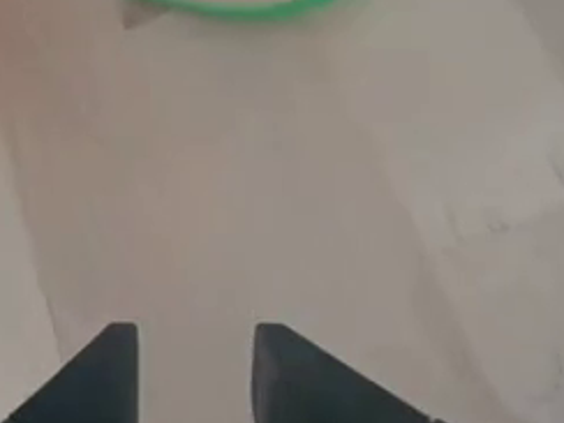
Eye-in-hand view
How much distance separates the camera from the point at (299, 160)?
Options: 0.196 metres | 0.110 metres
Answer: 0.196 metres
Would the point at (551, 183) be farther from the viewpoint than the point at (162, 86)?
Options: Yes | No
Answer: No
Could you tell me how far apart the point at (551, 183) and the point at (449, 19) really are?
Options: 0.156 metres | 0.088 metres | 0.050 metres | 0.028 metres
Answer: 0.050 metres
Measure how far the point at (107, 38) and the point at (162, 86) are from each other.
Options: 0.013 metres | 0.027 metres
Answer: 0.027 metres
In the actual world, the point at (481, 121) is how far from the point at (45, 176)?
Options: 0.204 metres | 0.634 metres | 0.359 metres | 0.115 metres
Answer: 0.115 metres
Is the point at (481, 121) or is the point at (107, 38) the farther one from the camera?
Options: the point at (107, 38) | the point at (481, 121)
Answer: the point at (107, 38)
